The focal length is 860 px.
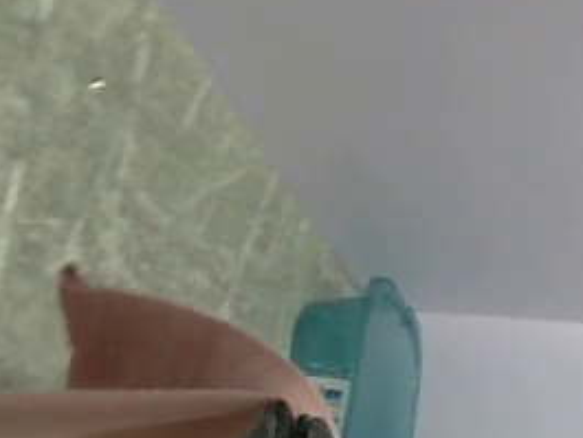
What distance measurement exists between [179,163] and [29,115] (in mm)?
168

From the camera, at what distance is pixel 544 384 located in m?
0.998

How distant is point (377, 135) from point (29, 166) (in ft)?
1.055

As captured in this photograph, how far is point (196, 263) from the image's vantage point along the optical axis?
679 mm

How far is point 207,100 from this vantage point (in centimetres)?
69.1

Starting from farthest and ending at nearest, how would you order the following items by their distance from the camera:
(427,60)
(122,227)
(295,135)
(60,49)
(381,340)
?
(381,340), (295,135), (427,60), (122,227), (60,49)

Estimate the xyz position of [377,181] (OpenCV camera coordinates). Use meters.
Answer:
(0.080, -0.033, 0.802)

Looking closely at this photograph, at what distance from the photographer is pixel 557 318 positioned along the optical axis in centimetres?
101.7

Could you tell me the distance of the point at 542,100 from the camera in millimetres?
636

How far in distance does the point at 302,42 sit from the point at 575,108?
0.670 ft

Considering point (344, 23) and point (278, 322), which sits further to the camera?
point (278, 322)

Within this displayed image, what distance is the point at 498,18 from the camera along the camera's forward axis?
56.7 centimetres

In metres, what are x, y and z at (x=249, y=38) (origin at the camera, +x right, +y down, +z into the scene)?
(-0.029, -0.128, 0.645)

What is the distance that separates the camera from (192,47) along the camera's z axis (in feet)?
2.185

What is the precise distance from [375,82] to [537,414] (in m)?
0.516

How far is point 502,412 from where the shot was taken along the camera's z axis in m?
0.998

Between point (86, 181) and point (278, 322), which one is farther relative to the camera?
point (278, 322)

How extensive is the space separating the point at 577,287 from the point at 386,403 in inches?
9.63

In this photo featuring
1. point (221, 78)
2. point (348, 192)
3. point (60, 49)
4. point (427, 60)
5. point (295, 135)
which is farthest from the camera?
point (348, 192)

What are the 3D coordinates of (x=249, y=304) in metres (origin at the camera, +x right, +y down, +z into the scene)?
(-0.037, 0.078, 0.773)

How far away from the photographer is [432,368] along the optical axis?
3.451 ft

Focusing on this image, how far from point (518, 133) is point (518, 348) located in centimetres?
42.4

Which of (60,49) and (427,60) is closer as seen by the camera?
(60,49)
